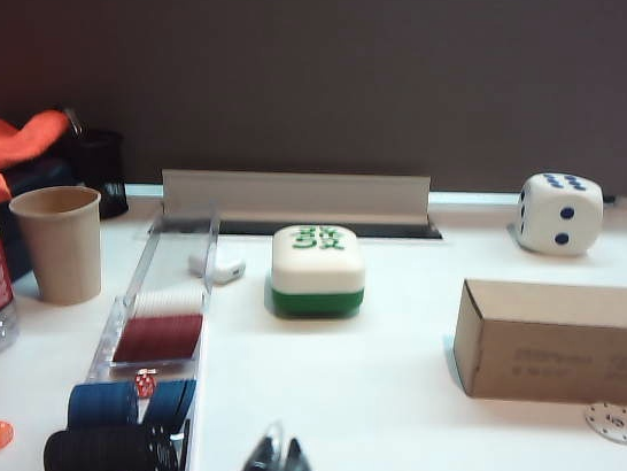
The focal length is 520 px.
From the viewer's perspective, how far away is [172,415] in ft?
1.033

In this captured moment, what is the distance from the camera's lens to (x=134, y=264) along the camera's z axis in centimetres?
57.1

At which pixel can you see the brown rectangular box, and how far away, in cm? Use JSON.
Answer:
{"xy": [572, 341], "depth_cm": 36.3}

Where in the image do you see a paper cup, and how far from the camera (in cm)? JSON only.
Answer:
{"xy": [59, 244], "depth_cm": 46.1}

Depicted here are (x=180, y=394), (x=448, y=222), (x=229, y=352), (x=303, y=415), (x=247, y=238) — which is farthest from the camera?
(x=448, y=222)

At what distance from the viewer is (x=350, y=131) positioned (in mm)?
733

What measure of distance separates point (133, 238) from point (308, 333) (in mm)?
290

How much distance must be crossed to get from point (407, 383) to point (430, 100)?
0.446 m

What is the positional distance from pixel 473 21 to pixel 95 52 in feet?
1.584

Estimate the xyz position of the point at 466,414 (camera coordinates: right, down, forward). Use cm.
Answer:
(11.0, 12.8, 36.9)

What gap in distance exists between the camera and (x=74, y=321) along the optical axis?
0.467 metres

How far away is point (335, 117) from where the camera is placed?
2.373 feet

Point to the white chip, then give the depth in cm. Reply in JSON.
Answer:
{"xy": [614, 423], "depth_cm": 36.0}

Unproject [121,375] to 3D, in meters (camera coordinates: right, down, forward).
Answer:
(-0.139, 0.101, 0.382)

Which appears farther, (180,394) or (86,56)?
(86,56)

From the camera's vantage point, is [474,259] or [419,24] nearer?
[474,259]

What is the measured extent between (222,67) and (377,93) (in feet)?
0.682

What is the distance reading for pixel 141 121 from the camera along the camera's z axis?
71.7cm

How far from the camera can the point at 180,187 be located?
717mm

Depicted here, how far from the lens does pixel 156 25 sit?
2.191ft
